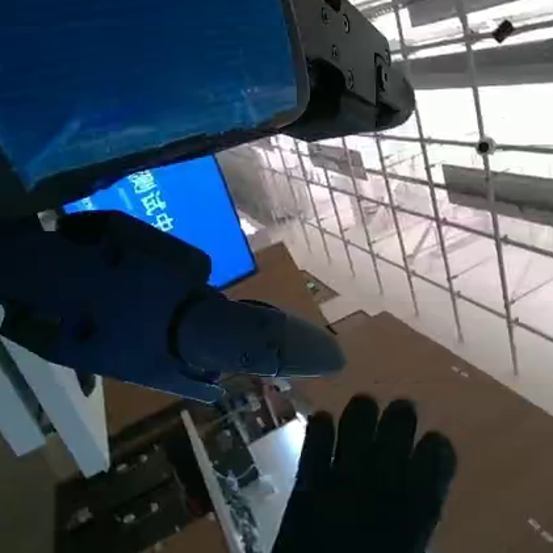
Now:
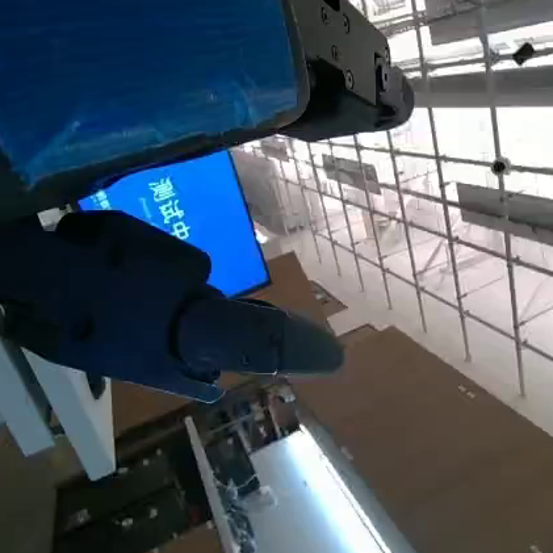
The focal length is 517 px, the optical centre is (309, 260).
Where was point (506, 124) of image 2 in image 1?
[488, 103]
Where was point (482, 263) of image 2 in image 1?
[471, 244]
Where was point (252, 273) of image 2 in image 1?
[238, 262]
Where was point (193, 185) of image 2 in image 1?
[177, 177]
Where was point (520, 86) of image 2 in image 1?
[501, 64]
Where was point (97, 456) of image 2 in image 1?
[91, 453]
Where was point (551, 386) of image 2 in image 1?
[543, 363]
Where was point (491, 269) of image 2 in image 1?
[480, 250]
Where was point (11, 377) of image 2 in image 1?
out of view
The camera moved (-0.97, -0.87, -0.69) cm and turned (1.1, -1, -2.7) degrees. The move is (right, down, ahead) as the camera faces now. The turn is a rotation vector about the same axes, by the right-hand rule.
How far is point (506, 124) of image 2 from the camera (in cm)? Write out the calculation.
Same point in image 1: (488, 103)
Lens distortion: small
Without the rotation = (488, 103) rotated by (-1.1, 1, 2.7) degrees = (504, 122)
Parallax in x = 504 − 506 = -2 px, too small to triangulate
Depth ≈ 310.7 cm
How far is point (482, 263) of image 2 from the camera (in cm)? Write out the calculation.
Same point in image 1: (471, 244)
Lens distortion: small
Without the rotation = (471, 244) rotated by (-1.1, 1, 2.7) degrees = (481, 262)
Parallax in x = 481 − 482 = -1 px, too small to triangulate
Depth ≈ 385.6 cm
